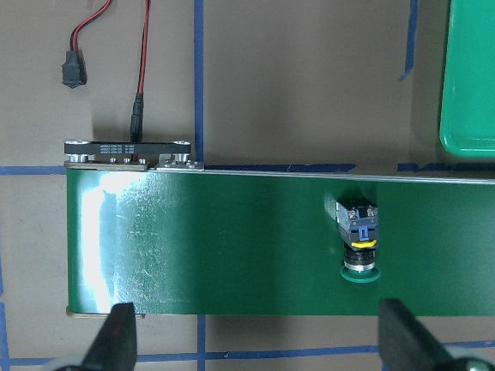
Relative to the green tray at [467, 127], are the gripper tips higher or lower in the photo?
Lower.

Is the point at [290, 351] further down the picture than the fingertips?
Yes.

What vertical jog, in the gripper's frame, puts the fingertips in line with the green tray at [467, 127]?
69 mm up.

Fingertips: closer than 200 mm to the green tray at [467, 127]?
No.

